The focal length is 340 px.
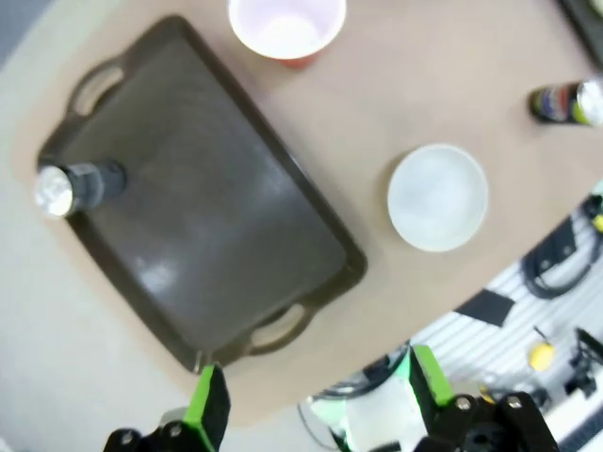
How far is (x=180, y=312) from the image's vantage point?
420mm

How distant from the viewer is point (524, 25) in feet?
1.008

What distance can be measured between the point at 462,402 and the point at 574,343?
2.626 ft

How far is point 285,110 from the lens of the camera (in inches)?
14.11

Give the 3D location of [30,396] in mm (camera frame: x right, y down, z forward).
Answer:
(-558, 347, 507)

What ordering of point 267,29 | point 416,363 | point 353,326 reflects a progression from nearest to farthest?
point 416,363, point 267,29, point 353,326

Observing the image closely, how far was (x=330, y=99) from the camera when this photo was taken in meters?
0.354

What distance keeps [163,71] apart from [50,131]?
0.175 metres

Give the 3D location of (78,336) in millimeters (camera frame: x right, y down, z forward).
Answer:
(-336, 161, 443)

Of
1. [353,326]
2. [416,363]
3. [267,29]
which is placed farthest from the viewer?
[353,326]

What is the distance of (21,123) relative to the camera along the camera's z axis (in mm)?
339

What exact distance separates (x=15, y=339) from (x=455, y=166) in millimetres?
730

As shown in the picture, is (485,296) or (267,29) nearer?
(267,29)

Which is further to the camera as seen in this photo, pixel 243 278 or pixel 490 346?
pixel 490 346

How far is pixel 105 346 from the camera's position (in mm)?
447

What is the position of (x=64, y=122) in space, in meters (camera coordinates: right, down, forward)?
(-0.286, -0.138, 0.343)

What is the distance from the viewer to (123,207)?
0.377m

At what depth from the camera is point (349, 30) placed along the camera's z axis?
1.064 ft

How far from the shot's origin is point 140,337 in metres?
0.440

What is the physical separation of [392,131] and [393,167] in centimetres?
4.1

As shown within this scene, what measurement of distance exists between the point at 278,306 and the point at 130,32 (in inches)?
14.93

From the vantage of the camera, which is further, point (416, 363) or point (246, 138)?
point (246, 138)

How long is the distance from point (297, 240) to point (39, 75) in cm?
40.5
